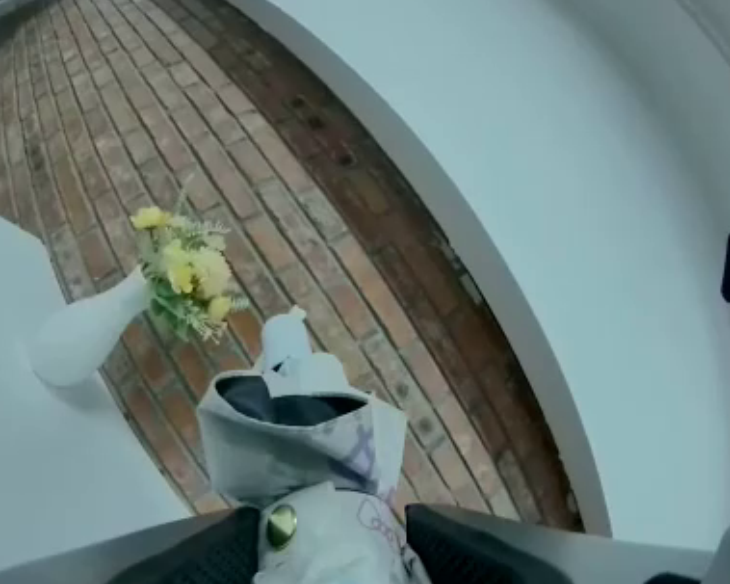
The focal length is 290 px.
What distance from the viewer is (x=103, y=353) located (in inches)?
11.83

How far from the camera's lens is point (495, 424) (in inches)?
21.36

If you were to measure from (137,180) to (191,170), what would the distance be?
116mm

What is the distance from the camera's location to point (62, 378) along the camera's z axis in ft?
0.84

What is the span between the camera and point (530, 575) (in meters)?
0.04

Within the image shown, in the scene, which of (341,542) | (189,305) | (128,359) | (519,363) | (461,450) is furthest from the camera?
(519,363)

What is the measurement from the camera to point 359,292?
0.54 metres

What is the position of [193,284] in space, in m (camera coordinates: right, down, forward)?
(-0.216, -0.018, 0.338)

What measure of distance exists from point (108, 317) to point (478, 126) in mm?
688

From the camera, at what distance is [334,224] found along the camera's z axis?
56.9 centimetres

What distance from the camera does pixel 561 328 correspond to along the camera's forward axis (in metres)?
0.47

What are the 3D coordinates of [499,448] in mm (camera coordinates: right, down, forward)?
(295, 313, 532)

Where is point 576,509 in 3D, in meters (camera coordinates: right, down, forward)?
(0.584, 0.524, 0.544)

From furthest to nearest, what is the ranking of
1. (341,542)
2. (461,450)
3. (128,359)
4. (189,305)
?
(461,450)
(128,359)
(189,305)
(341,542)

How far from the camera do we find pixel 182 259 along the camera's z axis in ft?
1.07

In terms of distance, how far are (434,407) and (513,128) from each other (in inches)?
23.31

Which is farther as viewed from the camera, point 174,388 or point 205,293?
point 174,388

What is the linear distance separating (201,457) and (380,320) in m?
0.40

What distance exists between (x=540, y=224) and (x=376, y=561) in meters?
0.59

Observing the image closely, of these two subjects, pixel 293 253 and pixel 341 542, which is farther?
pixel 293 253

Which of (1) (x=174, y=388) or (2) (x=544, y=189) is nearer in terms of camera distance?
(1) (x=174, y=388)

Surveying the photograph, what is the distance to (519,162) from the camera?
546mm

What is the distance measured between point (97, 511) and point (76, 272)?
448 millimetres
